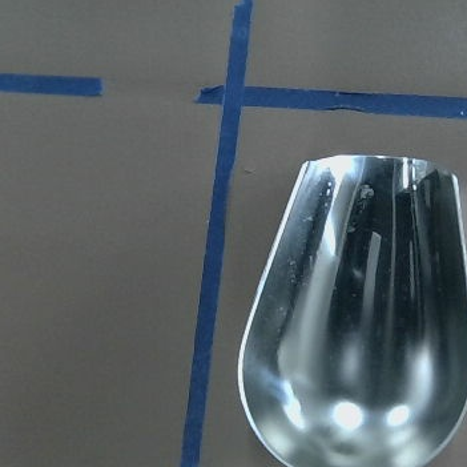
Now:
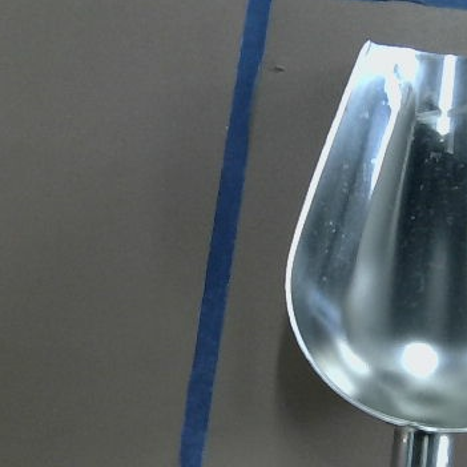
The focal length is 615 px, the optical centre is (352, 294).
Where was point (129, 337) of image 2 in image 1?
[139, 389]
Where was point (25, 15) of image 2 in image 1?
[51, 131]
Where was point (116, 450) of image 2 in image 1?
out of view
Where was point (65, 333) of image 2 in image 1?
[93, 385]
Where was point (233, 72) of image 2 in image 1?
[211, 175]
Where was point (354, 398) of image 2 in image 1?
[288, 458]
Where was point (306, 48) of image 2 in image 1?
[269, 153]
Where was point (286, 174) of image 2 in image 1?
[254, 260]
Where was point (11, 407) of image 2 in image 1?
[56, 441]
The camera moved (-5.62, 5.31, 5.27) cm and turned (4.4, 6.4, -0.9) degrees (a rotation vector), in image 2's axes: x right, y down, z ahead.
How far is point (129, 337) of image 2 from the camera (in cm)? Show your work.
Match in image 1: (139, 389)
Lens distortion: small
With the camera's turn undone = (139, 389) rotated by (-4.4, -6.4, 0.9) degrees = (53, 440)
Parallax in y = 440 - 337 = 103 px
Pixels from centre = 440 - 294 = 146 px
Depth = (focal length * move down - pixels from centre * move ahead) / parallax = (615 * 5.31 - 146 * 5.27) / 103 = (3265.65 - 769.42) / 103 = 2496.23 / 103 = 24.2 cm
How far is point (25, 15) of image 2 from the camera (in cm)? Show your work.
Match in image 1: (51, 131)
Lens distortion: small
With the camera's turn undone = (51, 131) rotated by (-4.4, -6.4, 0.9) degrees = (-30, 167)
Parallax in y = 167 - 15 = 152 px
Pixels from centre = 167 - 294 = -127 px
Depth = (focal length * move down - pixels from centre * move ahead) / parallax = (615 * 5.31 - (-127) * 5.27) / 152 = (3265.65 - (-669.29)) / 152 = 3934.94 / 152 = 25.9 cm
